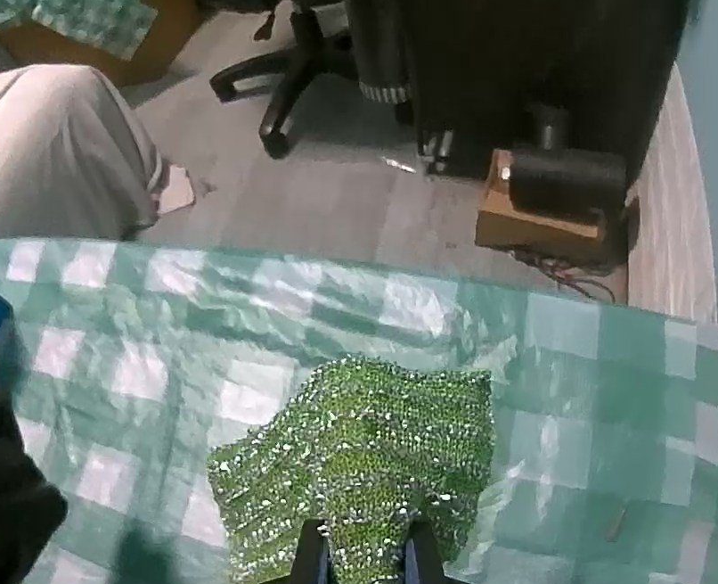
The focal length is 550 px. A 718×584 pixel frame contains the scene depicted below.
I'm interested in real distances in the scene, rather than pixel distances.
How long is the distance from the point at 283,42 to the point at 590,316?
1.655m

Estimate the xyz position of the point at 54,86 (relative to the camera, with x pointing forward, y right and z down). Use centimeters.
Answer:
(104.1, -66.2, -49.2)

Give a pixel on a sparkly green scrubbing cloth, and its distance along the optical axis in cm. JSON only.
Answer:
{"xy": [372, 442], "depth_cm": 12.1}

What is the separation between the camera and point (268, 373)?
0.871ft

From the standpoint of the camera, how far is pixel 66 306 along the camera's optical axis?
1.038 ft

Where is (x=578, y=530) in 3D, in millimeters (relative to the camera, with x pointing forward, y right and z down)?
(202, 93, 96)

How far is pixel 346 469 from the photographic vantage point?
117 mm

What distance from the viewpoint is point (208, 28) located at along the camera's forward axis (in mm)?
1826

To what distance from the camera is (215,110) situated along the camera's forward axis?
153.0 cm

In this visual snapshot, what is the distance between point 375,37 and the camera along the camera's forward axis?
1085 millimetres

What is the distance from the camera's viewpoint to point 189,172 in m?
1.404

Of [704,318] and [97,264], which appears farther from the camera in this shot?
[704,318]

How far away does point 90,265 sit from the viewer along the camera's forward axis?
327mm

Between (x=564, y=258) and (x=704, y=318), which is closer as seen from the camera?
(x=704, y=318)

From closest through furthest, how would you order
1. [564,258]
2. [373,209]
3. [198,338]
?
[198,338], [564,258], [373,209]

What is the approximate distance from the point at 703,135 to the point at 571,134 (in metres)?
0.360

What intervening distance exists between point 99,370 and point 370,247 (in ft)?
2.997

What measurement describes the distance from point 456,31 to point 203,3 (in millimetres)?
1398
